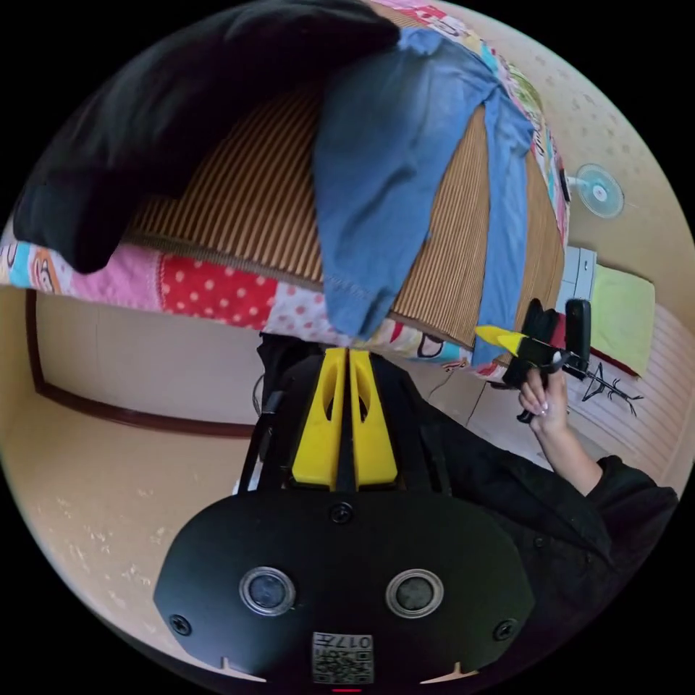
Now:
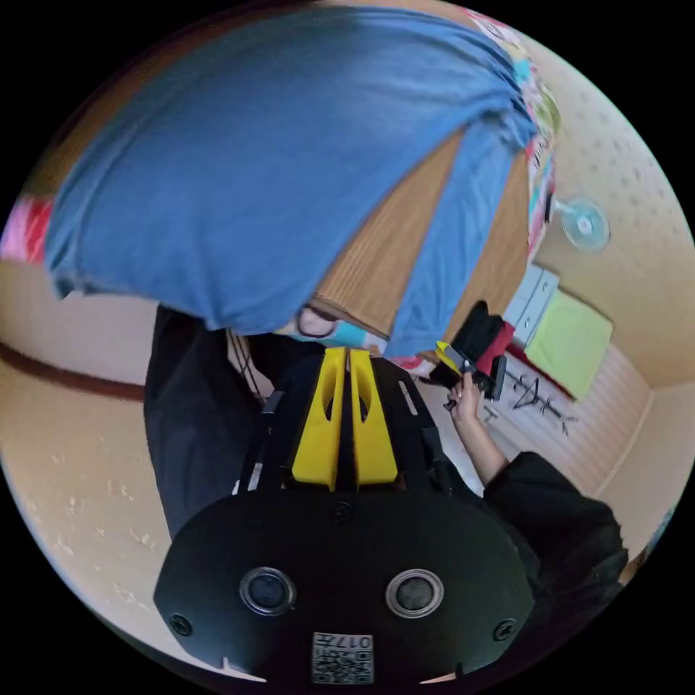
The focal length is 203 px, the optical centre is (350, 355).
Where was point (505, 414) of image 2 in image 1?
[576, 408]
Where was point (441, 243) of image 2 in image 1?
[496, 262]
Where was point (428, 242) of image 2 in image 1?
[488, 265]
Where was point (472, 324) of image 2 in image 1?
[531, 324]
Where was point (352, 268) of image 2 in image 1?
[444, 300]
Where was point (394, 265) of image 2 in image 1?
[470, 290]
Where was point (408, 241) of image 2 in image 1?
[475, 268]
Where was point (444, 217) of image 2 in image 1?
[494, 240]
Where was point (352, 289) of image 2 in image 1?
[446, 316]
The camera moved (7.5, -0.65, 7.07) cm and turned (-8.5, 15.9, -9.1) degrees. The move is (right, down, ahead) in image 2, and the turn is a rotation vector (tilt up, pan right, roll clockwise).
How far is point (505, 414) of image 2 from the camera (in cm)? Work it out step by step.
In image 1: (576, 408)
Lens distortion: too large to triangulate
Depth ≈ 187.0 cm
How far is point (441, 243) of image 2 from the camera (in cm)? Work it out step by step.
In image 1: (496, 262)
Lens distortion: too large to triangulate
Depth ≈ 29.5 cm
